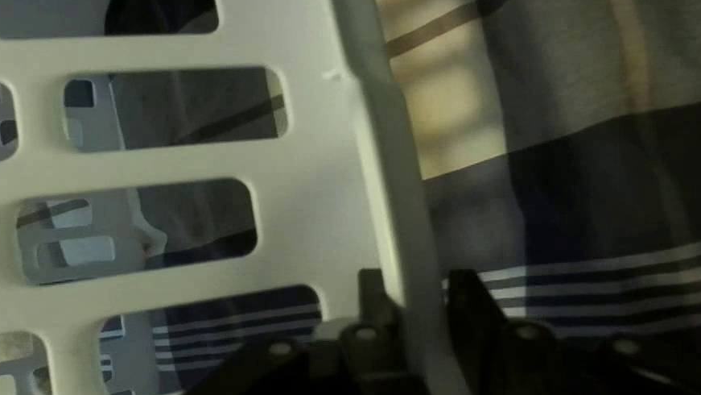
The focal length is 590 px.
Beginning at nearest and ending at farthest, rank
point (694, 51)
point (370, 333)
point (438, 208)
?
point (370, 333), point (694, 51), point (438, 208)

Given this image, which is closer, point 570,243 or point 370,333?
point 370,333

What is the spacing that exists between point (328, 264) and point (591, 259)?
185 mm

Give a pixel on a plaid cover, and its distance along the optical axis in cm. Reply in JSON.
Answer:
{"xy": [632, 133], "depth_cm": 31.2}

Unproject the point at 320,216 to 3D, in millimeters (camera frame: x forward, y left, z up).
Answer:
(182, 9, -6)

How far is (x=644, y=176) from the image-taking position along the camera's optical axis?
310mm

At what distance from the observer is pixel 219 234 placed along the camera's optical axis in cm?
44.8

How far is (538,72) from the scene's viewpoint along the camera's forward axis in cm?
32.2

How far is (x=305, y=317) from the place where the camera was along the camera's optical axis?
1.346 feet

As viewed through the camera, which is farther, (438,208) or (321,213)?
(438,208)

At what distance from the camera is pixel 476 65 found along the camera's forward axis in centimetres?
33.9

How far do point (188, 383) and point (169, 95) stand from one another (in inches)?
9.52

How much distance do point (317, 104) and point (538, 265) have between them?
0.189 meters

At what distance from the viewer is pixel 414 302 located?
6.18 inches

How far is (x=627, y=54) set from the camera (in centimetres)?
31.1

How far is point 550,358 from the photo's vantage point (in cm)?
11.7

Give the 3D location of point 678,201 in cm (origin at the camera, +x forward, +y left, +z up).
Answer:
(30.8, -16.4, -0.3)

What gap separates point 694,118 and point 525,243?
100mm
